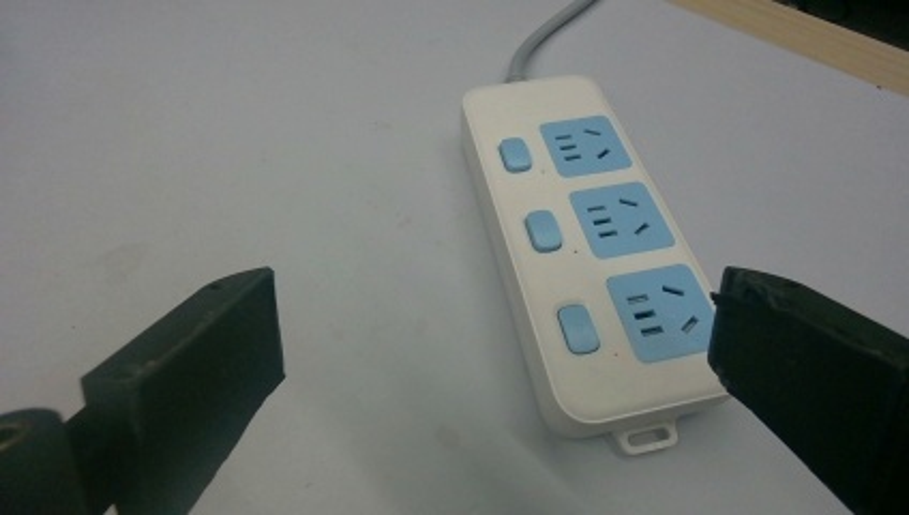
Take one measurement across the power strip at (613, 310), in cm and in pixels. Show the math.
Actual size ≈ 17.4 cm
Endpoints: (546, 80), (653, 448)
Size in pixels = √((653 − 546)² + (448 − 80)²) = 383 px
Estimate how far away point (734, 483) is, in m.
0.164
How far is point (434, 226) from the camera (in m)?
0.225
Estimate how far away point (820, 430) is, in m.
0.072
